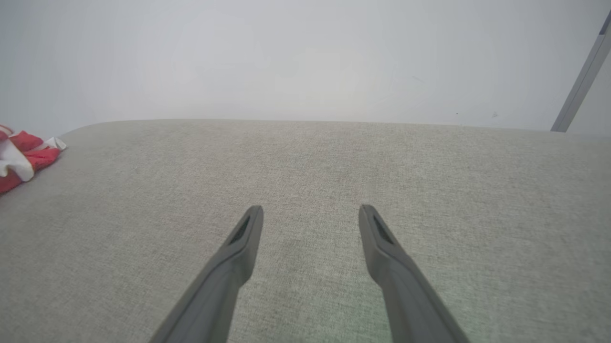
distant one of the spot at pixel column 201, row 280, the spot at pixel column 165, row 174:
the spot at pixel column 165, row 174
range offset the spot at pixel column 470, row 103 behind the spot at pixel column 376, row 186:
223 mm
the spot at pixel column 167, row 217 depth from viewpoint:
204 mm
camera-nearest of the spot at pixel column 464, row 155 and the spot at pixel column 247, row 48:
the spot at pixel column 464, row 155
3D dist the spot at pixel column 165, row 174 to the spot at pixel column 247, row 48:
325 mm
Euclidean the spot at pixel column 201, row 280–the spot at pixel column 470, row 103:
515 mm
